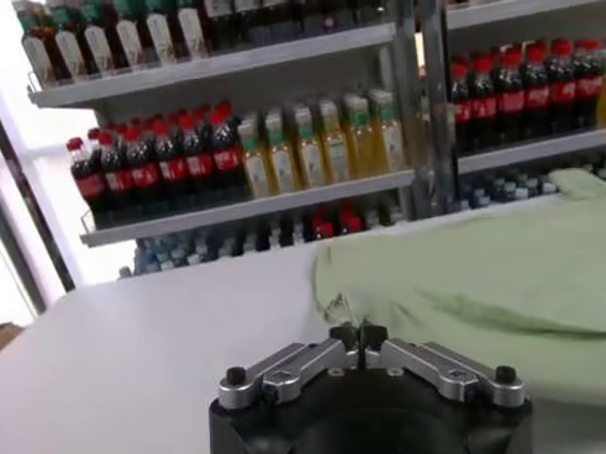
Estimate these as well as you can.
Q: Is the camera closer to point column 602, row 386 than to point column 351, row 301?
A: yes
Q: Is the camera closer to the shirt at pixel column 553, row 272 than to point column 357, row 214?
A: yes
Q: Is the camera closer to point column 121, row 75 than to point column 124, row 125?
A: yes
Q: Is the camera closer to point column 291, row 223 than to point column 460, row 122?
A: no
